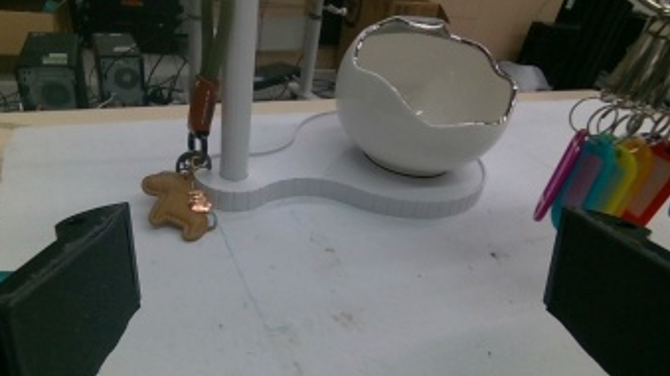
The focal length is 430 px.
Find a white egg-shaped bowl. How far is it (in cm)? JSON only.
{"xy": [425, 88], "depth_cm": 38.5}
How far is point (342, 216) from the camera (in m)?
0.306
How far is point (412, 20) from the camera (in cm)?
34.2
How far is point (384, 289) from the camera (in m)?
0.249
